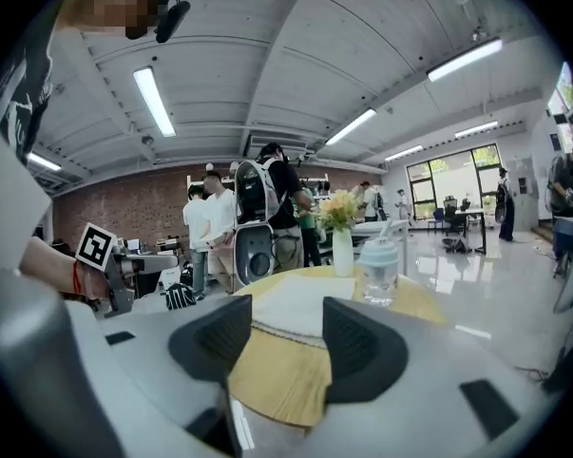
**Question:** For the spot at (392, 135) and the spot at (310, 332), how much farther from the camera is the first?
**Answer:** 261.3 centimeters

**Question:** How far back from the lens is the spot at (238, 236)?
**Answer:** 101.4 centimeters

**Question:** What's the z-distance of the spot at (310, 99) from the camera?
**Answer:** 184.0 centimeters

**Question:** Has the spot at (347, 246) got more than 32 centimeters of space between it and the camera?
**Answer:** Yes

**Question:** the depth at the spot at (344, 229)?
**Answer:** 46.1 centimeters

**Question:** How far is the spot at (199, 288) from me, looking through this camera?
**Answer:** 189.3 centimeters

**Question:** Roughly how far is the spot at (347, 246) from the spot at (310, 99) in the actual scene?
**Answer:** 259.5 centimeters

